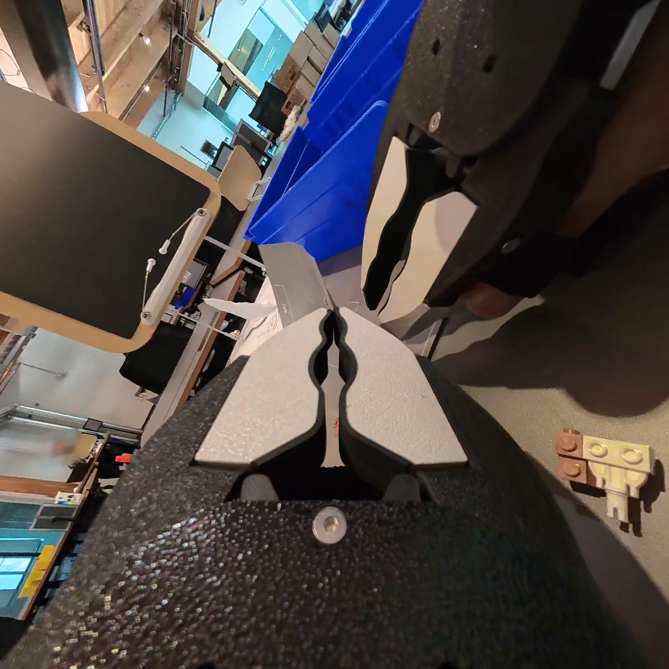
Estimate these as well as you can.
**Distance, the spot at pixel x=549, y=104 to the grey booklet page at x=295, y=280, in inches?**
5.1

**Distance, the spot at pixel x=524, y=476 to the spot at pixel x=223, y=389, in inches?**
3.1

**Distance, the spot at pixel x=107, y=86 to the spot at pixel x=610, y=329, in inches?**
283.9

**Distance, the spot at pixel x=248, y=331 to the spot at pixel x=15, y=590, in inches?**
244.2

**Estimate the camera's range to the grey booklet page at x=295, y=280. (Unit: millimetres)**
172

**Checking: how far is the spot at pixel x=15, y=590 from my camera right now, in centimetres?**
372.3

